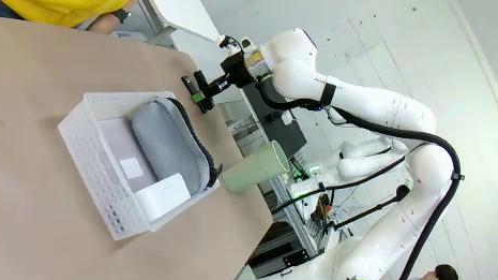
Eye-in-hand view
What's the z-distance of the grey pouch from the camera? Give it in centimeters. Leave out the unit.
70.1
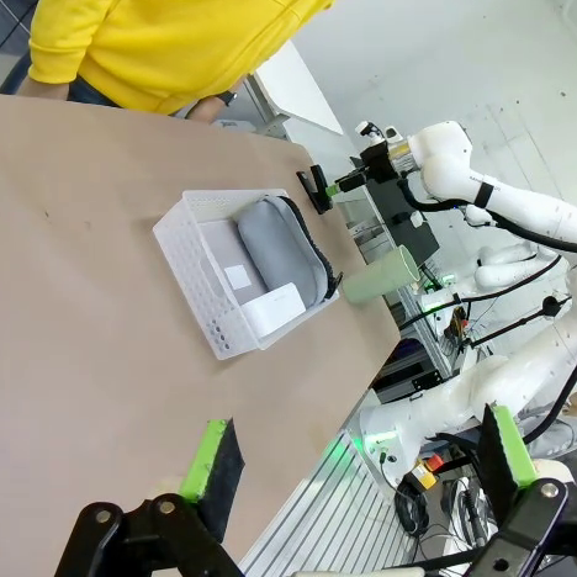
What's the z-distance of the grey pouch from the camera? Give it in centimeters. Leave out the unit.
70.1
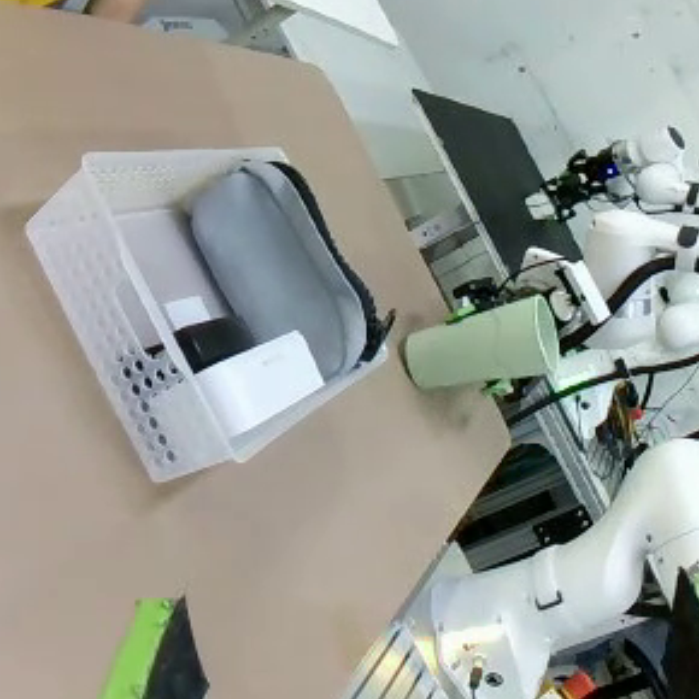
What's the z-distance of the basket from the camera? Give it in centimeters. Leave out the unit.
51.4
